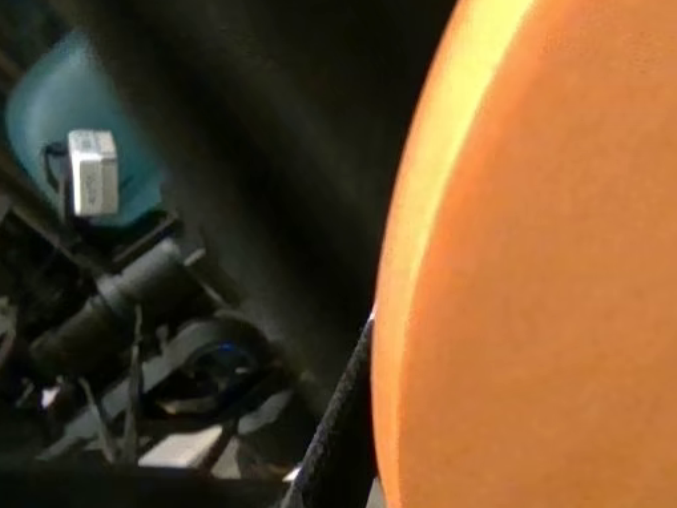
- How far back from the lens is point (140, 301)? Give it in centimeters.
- That's 59.2 cm.
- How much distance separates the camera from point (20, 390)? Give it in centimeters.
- 59.4 cm.
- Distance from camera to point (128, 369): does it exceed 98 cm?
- No
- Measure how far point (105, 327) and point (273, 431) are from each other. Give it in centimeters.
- Around 14.3 cm, point to point.
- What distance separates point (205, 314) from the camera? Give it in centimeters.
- 61.1 cm.
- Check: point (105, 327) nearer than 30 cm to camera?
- No
